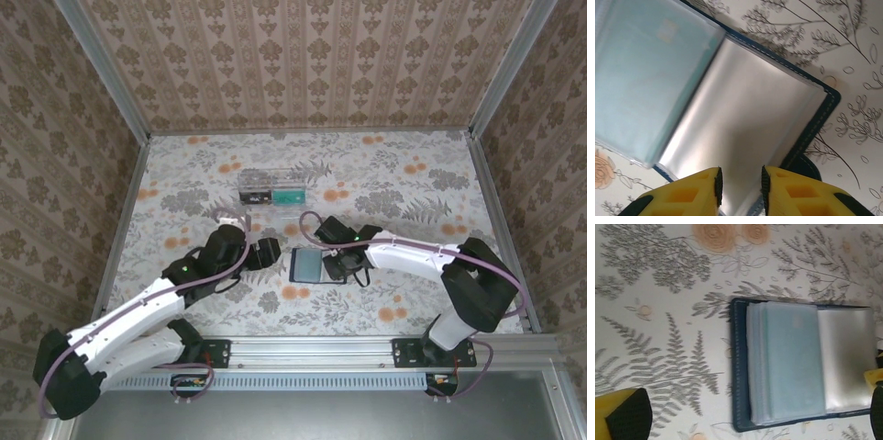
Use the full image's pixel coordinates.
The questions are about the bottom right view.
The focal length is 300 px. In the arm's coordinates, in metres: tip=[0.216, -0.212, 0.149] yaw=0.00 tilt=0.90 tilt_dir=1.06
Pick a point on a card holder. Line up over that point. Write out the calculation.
Card holder: pixel (801, 364)
Going straight down, the gripper lands at: (657, 394)
Gap right in the picture ~ 0.116 m
Gap up in the picture ~ 0.021 m
Picture right, in the arm's axes = (cos(yaw), sin(yaw)) = (cos(0.00), sin(0.00)) = (1.000, 0.000)
Picture up, in the arm's axes = (-sin(yaw), cos(yaw)) = (0.000, 1.000)
Move = gap right * picture right + gap up * picture up = 0.116 * (1.000, 0.000) + 0.021 * (0.000, 1.000) = (0.116, 0.021) m
Goal = tip + move = (0.216, -0.212) + (0.116, 0.021) = (0.332, -0.191) m
Length of the move = sqrt(0.116**2 + 0.021**2) = 0.118 m
Lined up to begin with (within 0.02 m)? 0.118 >= 0.02, so no
